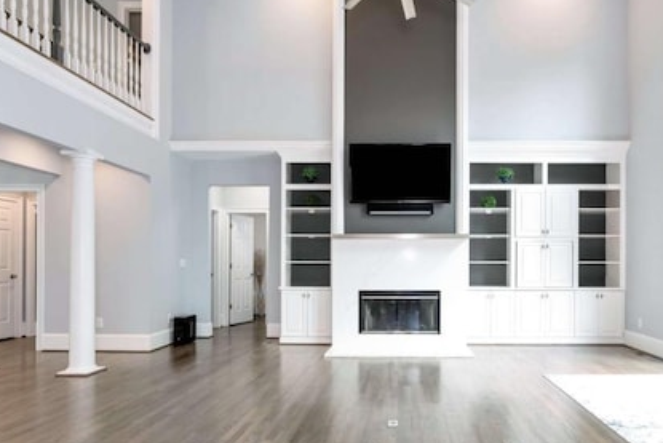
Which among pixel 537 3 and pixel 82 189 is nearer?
pixel 82 189

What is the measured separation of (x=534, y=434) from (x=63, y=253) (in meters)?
6.55

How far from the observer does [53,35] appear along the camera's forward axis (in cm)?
599

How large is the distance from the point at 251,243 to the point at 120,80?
4.74 m

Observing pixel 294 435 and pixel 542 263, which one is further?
pixel 542 263

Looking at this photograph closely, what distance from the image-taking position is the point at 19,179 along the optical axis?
7961 millimetres

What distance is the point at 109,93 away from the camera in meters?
6.37

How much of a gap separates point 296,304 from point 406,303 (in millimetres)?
1640

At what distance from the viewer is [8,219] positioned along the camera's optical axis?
883 centimetres

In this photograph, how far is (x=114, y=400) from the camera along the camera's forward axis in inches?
178

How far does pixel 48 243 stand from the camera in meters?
7.47

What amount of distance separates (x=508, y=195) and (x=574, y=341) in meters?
2.29

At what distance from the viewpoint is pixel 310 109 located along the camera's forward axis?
25.2 ft

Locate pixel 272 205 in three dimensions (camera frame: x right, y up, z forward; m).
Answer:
(-0.90, 0.23, 8.39)

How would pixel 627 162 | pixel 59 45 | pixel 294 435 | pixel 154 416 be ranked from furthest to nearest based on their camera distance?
pixel 627 162
pixel 59 45
pixel 154 416
pixel 294 435

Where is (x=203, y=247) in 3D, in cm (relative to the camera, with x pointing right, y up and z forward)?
(-198, -43, 847)

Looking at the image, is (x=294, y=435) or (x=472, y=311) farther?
(x=472, y=311)

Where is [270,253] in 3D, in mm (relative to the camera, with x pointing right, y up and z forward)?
(-926, -523, 8302)

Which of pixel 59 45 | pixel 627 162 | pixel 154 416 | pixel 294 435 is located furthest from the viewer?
pixel 627 162

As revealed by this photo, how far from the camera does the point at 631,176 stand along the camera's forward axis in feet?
22.2

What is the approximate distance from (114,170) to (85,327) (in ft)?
7.64

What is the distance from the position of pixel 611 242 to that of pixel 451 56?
3514 mm

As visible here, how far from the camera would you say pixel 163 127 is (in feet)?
25.3
